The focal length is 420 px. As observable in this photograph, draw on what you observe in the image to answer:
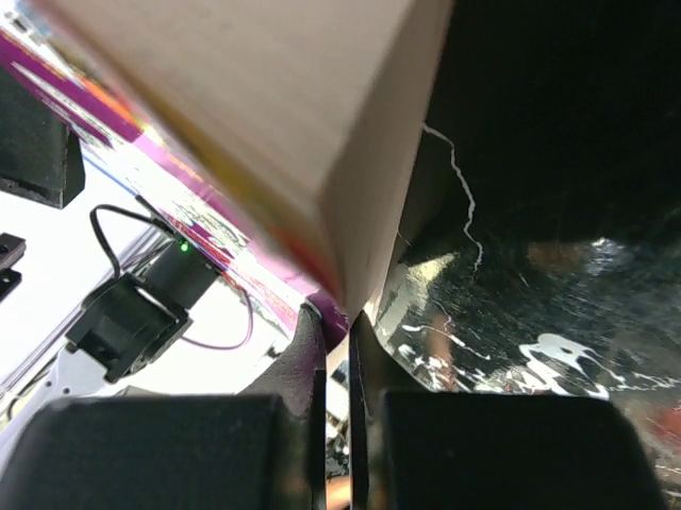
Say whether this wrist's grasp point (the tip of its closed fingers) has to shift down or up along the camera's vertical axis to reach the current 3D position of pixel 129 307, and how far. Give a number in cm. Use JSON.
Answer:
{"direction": "down", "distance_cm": 2.7}

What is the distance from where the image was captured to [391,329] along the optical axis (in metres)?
0.212

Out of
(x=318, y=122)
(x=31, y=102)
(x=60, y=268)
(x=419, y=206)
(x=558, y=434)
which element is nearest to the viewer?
(x=558, y=434)

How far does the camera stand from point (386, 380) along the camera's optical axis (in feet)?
0.263

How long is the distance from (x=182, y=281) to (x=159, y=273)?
2.4 centimetres

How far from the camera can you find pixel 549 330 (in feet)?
0.303

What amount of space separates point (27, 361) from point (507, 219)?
1.000 m

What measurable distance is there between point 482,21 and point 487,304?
7.2 cm

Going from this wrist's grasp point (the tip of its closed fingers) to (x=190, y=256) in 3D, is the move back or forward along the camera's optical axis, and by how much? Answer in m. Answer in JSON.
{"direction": "forward", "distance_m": 0.279}

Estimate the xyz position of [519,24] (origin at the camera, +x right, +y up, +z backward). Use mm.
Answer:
(18, 24, -42)

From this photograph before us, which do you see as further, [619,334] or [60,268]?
[60,268]

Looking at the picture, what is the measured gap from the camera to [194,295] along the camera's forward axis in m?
0.439

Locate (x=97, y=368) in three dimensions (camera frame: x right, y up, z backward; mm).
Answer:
(-233, -102, -388)

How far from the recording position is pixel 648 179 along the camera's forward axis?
0.147 ft

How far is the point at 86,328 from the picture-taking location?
0.389 m

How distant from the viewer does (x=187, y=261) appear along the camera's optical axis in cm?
42.7

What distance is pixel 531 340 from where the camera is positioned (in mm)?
104

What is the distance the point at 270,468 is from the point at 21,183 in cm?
18.6

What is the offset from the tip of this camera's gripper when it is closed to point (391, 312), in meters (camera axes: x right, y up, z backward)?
(0.022, -0.004, -0.031)

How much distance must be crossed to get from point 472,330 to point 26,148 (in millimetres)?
179

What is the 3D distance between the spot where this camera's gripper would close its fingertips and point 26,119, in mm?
136

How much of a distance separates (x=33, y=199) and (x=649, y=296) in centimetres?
21.7

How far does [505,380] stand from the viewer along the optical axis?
0.491ft

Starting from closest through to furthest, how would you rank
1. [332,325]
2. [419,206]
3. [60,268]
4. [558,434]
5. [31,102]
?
1. [558,434]
2. [419,206]
3. [332,325]
4. [31,102]
5. [60,268]

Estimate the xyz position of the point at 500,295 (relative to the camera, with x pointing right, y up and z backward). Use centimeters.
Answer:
(3.5, -0.8, -9.4)

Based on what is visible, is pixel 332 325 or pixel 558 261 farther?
pixel 332 325

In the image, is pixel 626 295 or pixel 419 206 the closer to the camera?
pixel 626 295
